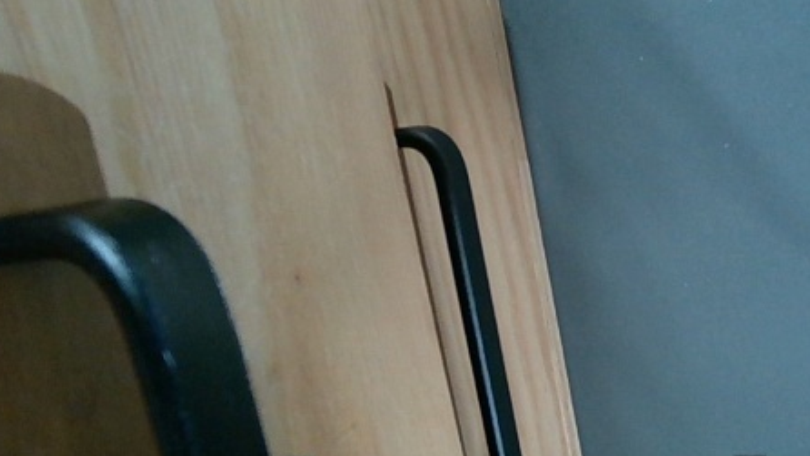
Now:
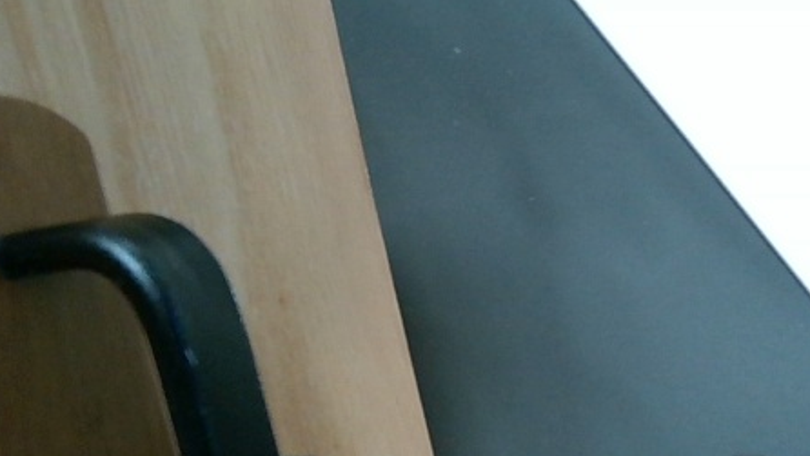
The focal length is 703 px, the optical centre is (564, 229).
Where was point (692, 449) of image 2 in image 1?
out of view
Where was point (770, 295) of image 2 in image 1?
out of view
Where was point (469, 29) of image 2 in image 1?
out of view
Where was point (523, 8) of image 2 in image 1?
out of view
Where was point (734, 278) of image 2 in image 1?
out of view
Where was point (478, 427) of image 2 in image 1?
[643, 392]
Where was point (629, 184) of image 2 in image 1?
out of view
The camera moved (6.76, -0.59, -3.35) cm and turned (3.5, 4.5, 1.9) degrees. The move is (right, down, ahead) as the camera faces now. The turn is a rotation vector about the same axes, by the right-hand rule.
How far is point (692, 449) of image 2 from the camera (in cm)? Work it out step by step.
In image 1: out of view, so can't triangulate
Depth by eye ~ 37.7 cm
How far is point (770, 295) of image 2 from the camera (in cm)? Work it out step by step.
In image 1: out of view, so can't triangulate
Depth by eye ~ 34.9 cm
